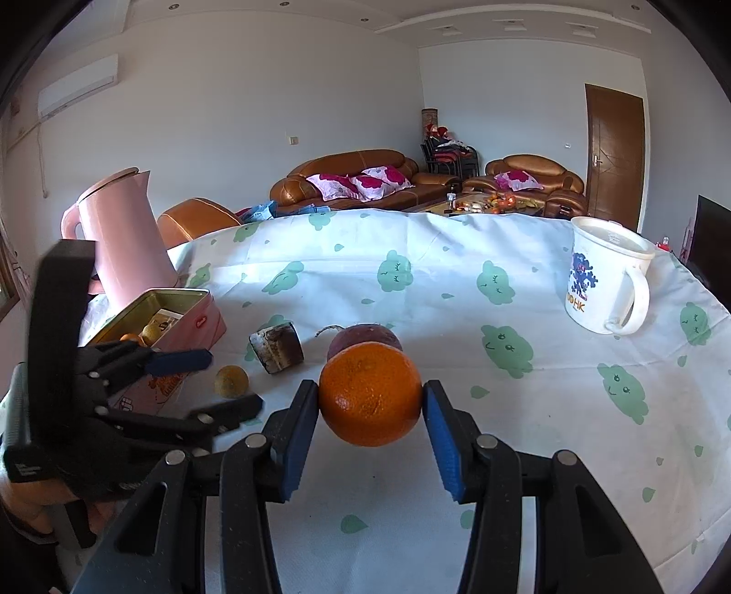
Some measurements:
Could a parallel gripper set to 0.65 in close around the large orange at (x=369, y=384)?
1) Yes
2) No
2)

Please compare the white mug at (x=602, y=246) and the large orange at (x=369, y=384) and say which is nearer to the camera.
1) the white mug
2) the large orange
2)

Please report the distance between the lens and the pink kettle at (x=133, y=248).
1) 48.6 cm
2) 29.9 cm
2)

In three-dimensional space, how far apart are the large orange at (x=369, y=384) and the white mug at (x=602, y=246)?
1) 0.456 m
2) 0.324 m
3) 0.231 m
3)

